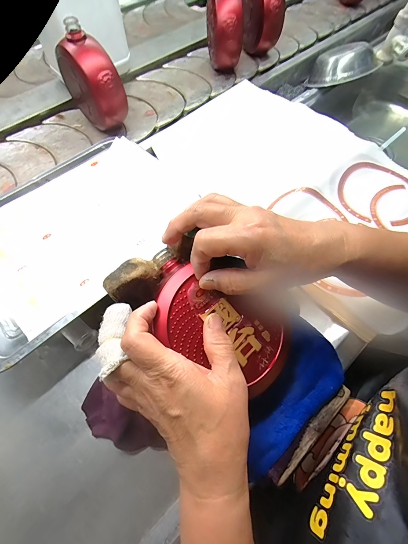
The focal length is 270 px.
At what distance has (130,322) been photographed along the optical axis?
0.201 m

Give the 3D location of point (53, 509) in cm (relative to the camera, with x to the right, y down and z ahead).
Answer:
(-15.5, 24.5, 27.6)

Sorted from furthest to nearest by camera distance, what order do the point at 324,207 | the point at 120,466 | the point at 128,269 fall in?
the point at 324,207, the point at 120,466, the point at 128,269

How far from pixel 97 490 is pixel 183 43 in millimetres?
915

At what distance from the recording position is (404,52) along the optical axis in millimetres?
643

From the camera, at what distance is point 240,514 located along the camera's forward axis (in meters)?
0.175

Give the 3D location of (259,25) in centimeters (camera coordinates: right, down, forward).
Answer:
(12.5, -56.1, 60.6)

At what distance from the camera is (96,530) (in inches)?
10.49

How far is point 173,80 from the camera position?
24.42 inches

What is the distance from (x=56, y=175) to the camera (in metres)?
0.435

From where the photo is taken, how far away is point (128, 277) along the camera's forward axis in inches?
9.75

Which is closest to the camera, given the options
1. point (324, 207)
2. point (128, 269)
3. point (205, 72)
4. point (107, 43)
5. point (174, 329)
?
point (174, 329)

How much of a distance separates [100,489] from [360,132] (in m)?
0.959

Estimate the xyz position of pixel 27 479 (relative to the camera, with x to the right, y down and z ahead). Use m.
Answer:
(-0.190, 0.225, 0.288)

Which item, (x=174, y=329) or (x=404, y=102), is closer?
(x=174, y=329)

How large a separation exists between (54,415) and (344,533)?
30.6 cm

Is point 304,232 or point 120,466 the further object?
point 120,466

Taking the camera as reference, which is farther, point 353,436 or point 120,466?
point 120,466

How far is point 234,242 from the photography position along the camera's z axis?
0.650ft

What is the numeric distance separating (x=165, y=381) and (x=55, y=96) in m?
0.669

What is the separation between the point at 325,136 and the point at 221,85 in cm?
25.9

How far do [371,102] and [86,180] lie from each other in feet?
2.449

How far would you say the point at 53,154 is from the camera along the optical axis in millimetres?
507
